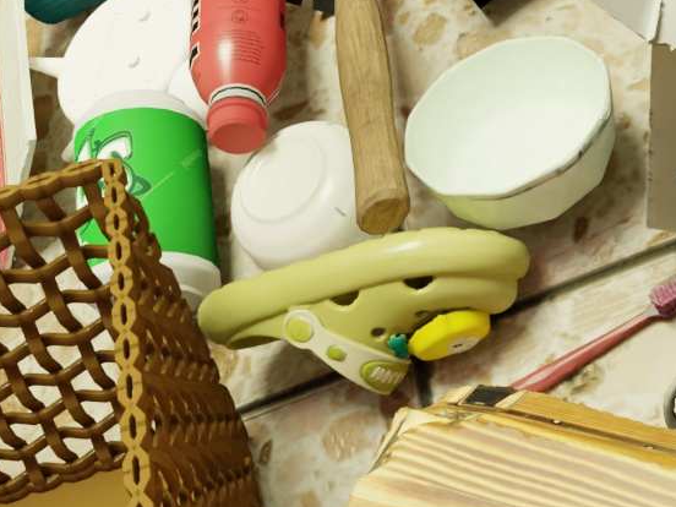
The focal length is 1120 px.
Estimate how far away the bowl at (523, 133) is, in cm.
61.9
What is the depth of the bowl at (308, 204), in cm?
70.1
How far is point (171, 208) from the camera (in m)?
0.69
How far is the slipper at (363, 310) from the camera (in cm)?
61.7
